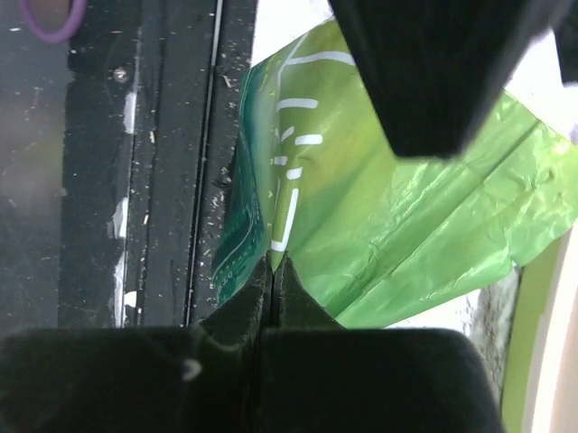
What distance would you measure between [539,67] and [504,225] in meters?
0.24

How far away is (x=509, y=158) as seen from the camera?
145 mm

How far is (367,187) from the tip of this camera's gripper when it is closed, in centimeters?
5.1

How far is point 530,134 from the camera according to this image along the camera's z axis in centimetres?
14.1

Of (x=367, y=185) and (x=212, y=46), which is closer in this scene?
(x=367, y=185)

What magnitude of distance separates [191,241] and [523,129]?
0.907ft

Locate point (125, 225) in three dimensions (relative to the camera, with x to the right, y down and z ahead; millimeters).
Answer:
(-154, 7, 328)

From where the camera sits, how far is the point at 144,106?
0.32 m

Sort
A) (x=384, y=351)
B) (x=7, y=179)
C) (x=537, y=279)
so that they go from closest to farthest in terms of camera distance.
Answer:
(x=384, y=351), (x=537, y=279), (x=7, y=179)

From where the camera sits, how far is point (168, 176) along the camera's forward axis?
32.4cm

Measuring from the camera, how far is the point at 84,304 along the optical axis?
337mm

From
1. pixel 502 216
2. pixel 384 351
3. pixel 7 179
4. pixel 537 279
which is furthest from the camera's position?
pixel 7 179

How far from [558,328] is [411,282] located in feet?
0.56

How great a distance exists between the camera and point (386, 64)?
50 millimetres

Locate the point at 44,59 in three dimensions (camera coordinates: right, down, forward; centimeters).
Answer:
(-21.6, -14.0, 30.7)

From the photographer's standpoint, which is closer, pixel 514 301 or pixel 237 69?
pixel 237 69

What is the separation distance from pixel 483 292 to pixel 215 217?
26.6 cm

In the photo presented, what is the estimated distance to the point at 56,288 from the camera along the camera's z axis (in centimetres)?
33.5

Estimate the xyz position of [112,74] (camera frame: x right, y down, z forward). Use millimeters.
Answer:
(-157, -127, 308)

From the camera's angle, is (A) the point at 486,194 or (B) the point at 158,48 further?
(B) the point at 158,48

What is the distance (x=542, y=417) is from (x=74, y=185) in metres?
0.43

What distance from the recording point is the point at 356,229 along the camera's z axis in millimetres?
161

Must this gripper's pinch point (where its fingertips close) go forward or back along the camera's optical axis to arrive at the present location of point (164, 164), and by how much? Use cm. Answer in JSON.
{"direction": "forward", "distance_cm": 17.3}

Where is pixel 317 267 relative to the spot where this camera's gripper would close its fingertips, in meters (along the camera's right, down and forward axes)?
(0.018, 0.003, 0.015)

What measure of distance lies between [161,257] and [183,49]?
0.622ft

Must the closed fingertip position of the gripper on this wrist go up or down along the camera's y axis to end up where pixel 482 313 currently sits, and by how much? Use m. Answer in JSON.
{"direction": "down", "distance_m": 0.072}

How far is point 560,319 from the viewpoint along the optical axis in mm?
252
